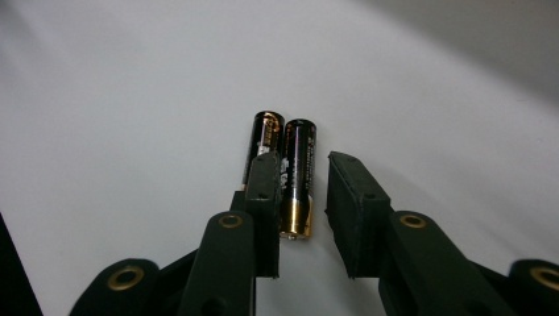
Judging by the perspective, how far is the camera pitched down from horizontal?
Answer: around 65°
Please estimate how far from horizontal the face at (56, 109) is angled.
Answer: around 0°
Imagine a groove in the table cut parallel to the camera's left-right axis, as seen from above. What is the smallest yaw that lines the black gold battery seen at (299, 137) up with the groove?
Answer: around 87°
